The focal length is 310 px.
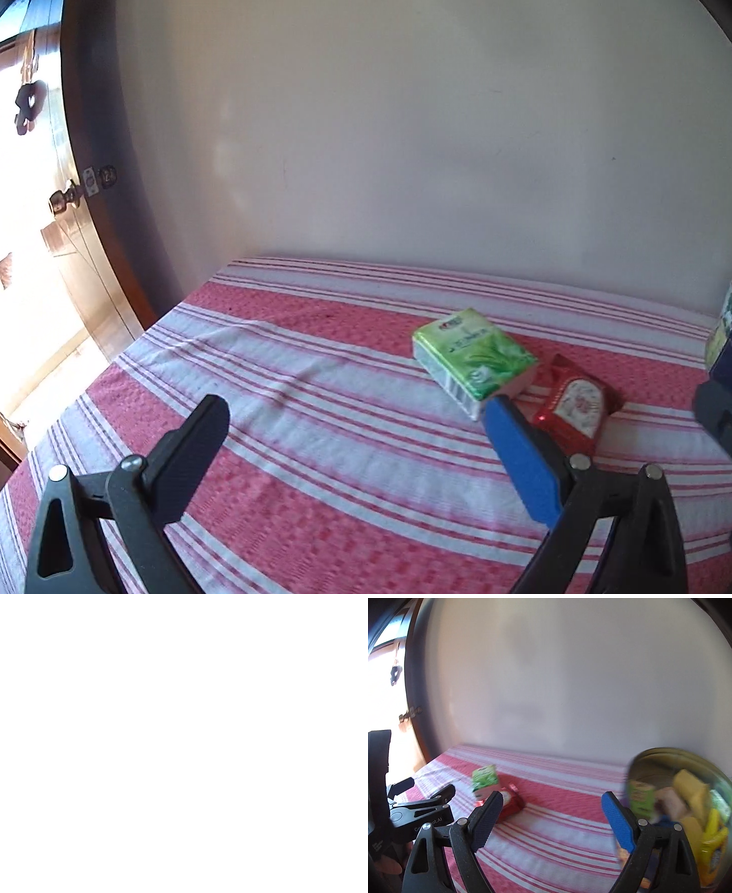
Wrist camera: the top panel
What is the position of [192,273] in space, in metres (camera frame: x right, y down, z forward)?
(-0.354, -0.052, 0.560)

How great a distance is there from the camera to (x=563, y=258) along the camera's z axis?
0.267m

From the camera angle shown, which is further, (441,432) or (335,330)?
(335,330)

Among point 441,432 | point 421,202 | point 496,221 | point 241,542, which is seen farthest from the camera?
point 421,202

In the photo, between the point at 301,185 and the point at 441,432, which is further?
the point at 301,185

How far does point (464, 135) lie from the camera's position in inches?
9.83

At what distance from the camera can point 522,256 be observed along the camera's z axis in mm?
288

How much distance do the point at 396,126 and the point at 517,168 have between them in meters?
0.125

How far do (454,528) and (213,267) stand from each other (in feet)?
1.789

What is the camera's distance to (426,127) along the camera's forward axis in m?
0.260

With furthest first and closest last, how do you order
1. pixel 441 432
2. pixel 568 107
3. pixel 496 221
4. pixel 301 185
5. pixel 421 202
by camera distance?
1. pixel 301 185
2. pixel 421 202
3. pixel 496 221
4. pixel 568 107
5. pixel 441 432

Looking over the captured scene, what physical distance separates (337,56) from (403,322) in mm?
279

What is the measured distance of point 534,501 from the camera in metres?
0.063

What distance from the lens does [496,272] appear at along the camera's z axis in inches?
12.16

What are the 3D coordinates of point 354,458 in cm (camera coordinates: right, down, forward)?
(-0.6, 9.0, 15.6)

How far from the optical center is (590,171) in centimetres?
21.2

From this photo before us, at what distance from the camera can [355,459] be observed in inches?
6.10

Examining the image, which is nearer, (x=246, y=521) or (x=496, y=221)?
(x=246, y=521)

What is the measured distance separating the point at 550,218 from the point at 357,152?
0.209 m

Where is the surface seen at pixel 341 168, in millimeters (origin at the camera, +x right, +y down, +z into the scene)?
(-26, -142, 322)

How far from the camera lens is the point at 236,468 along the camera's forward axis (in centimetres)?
15.2

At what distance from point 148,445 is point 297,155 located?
13.11 inches

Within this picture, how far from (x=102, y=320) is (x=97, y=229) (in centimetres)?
36.6
